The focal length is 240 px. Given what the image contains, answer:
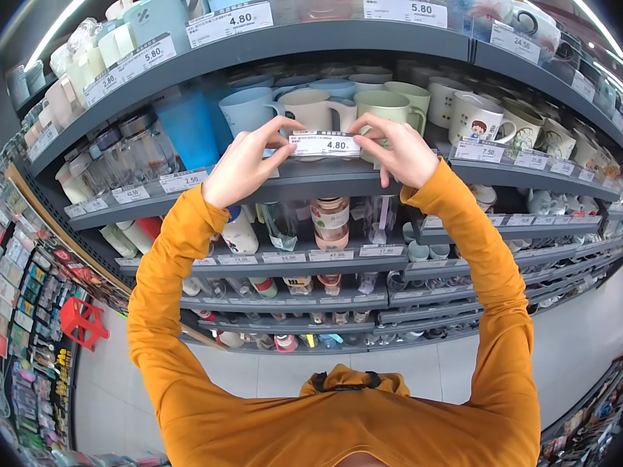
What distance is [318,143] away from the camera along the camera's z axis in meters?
0.316

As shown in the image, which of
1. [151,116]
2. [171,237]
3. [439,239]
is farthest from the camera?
[439,239]

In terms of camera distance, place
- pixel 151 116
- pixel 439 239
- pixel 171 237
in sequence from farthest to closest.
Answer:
pixel 439 239 → pixel 151 116 → pixel 171 237

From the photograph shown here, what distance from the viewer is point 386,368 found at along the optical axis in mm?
1395

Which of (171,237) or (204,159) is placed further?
(204,159)

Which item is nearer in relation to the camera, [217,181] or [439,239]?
[217,181]

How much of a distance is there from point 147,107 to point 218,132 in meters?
0.169

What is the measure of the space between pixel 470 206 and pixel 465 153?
0.409 ft

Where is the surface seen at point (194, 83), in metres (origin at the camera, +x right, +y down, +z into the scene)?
(-0.241, -0.312, 0.378)

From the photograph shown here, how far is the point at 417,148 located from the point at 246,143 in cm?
19.8

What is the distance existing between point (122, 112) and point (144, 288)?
1.371ft

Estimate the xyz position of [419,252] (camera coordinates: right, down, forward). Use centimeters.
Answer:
(28.6, 5.0, 58.6)

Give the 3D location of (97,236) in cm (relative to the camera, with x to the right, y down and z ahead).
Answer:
(-65.5, 0.3, 50.8)

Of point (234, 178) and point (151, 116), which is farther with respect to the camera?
point (151, 116)

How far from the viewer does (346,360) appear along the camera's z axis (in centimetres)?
134.9

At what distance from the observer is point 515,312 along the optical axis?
9.04 inches

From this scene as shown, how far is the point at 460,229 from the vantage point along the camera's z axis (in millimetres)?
266

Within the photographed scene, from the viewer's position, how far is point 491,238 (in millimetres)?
243

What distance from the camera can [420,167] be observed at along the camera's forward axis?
248 millimetres

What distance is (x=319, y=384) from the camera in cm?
50.3

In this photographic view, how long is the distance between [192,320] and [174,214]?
40.59 inches

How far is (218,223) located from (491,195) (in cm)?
54.3

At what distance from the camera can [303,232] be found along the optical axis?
1.947 feet
